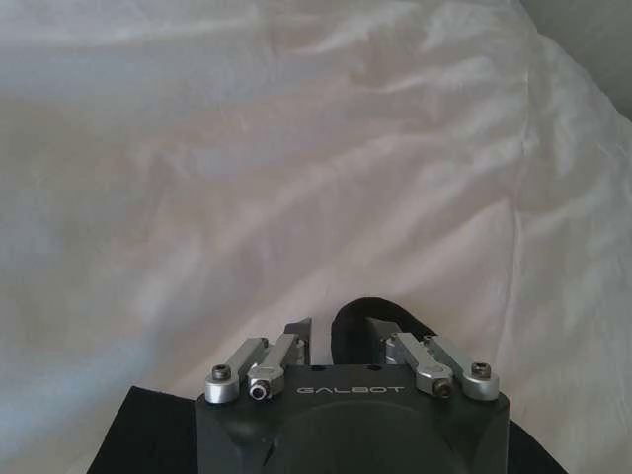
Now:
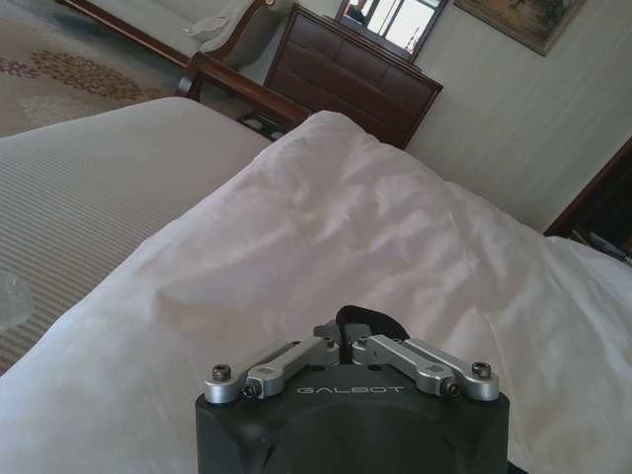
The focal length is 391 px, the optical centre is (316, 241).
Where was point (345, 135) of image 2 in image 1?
out of view
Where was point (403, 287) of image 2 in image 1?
[410, 153]
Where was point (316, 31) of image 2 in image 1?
out of view
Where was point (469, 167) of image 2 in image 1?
[580, 30]
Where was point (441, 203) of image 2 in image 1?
[519, 57]
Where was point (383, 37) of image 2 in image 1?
out of view
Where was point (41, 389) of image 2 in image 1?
out of view
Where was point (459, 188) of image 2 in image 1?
[554, 45]
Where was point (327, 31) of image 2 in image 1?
out of view
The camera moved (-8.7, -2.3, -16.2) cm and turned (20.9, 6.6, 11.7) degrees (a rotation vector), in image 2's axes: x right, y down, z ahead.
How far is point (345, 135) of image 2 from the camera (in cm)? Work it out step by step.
In image 1: out of view, so can't triangulate
Depth ≈ 118.5 cm
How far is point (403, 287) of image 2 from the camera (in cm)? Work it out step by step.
In image 1: (410, 153)
Lens distortion: small
Corrected for the turn = (410, 153) rotated by (-20.9, -6.6, -11.7) degrees = (357, 285)
Disparity in x = 357 − 403 = -46 px
Pixels from centre = 357 − 316 = 41 px
Depth = (focal length × move right − pixels from centre × move ahead) / disparity = (391 × (-8.7) − 41 × (-16.2)) / (-46) = (-3401.7 − (-664.2)) / (-46) = -2737.5 / (-46) = 59.5 cm
